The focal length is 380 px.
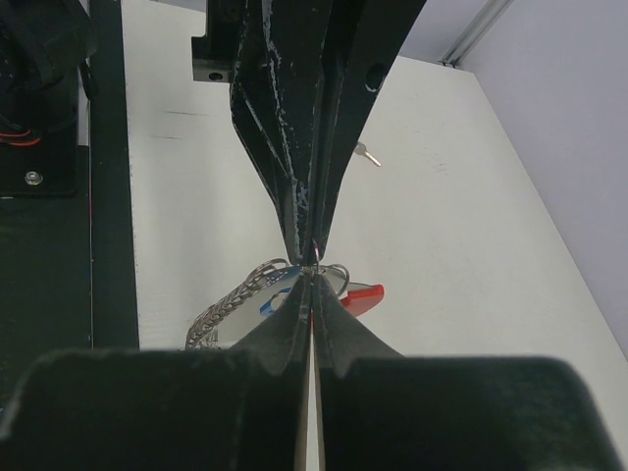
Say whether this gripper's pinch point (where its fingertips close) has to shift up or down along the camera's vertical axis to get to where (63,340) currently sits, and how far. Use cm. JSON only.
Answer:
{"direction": "down", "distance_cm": 6.6}

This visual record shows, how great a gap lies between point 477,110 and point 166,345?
0.72 meters

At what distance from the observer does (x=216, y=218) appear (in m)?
0.43

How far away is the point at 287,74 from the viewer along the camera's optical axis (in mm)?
125

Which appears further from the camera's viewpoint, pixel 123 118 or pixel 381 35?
pixel 123 118

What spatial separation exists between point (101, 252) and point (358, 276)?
11.04 inches

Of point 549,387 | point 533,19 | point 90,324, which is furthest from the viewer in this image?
point 533,19

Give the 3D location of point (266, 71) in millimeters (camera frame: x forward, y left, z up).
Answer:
(155, 20, 69)

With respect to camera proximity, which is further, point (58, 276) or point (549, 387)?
point (58, 276)

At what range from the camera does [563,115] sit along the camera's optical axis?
0.67m

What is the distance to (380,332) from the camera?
446 millimetres

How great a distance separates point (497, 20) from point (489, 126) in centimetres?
22.6

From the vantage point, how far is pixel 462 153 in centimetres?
67.9

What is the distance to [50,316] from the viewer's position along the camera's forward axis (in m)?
0.32

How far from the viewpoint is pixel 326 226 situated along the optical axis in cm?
16.1

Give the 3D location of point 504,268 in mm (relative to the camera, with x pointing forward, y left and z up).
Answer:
(586, -292, -43)

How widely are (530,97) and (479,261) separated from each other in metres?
0.38

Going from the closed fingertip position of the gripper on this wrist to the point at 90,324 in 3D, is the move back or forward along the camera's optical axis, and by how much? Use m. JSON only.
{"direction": "forward", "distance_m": 0.180}

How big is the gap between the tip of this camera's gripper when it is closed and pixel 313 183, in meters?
0.04

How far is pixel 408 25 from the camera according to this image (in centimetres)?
12.3

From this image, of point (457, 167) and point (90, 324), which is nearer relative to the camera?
point (90, 324)

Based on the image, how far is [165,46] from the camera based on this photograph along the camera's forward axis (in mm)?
516

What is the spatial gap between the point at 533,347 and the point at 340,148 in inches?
20.57

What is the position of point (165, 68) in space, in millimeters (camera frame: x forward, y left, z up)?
(497, 196, 226)

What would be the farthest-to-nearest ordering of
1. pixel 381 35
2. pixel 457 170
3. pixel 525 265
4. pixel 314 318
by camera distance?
1. pixel 457 170
2. pixel 525 265
3. pixel 381 35
4. pixel 314 318

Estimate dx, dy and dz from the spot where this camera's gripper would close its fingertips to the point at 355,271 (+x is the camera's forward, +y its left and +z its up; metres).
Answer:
(0.321, -0.051, -0.020)

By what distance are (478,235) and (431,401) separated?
616mm
